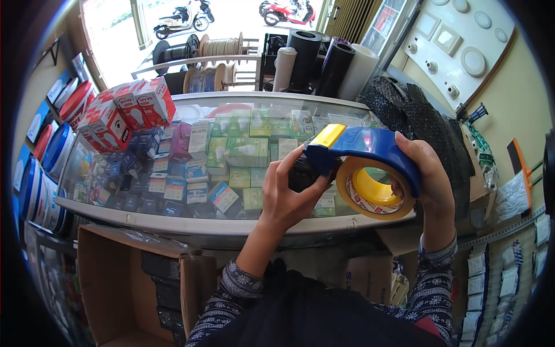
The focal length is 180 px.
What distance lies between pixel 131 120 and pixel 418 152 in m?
0.590

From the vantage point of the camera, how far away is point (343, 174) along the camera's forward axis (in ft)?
0.672

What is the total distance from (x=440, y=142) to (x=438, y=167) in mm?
386

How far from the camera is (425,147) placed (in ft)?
0.531

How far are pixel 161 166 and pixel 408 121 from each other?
29.66 inches

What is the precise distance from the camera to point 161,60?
2.868 feet

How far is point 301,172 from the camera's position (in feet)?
0.750

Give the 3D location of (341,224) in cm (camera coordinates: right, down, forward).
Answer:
(11.3, 10.0, 34.2)

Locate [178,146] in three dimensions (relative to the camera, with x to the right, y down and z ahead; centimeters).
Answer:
(-31.4, -8.4, 44.9)

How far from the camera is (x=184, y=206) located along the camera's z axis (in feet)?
1.457

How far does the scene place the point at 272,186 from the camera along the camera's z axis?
24.8 cm

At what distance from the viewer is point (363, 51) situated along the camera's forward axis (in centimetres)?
100.3

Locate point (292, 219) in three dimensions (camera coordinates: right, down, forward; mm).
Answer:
(10, 67, 264)

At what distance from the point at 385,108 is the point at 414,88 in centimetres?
13.1

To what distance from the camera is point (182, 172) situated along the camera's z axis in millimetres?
517

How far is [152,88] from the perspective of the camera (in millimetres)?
285

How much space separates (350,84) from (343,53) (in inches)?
11.89
